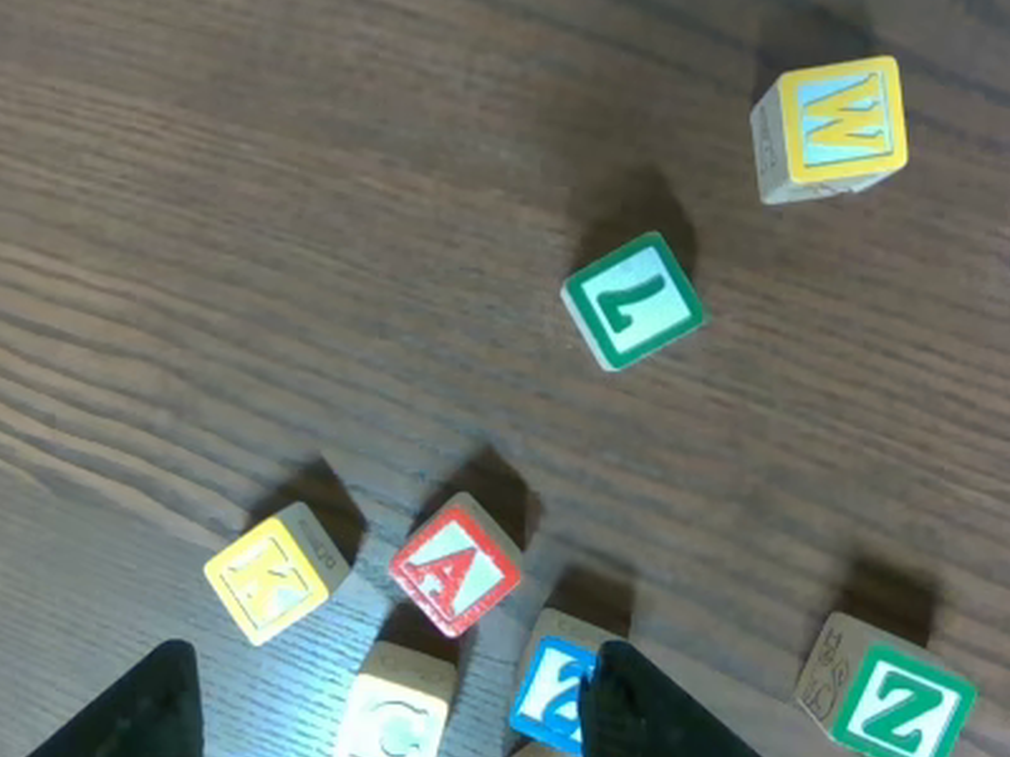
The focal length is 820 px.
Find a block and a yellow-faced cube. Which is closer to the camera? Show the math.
Block: pixel (879, 692), depth ≈ 22.1 cm
Yellow-faced cube: pixel (397, 705), depth ≈ 24.4 cm
Comparison: 22.1 < 24.4
Answer: block
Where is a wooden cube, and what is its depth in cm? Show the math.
Position in the image: (281, 571)
Edges: (228, 606), (328, 538)
Apparent size = √((328 − 228)² + (606 − 538)²) = 121 px
Actual size ≈ 3.8 cm
Distance from the camera = focal length × actual size ÷ apparent size = 820 × 3.8 ÷ 121 = 25.8 cm
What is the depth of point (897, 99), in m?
0.21
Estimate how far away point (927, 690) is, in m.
0.22
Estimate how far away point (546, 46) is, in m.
0.26
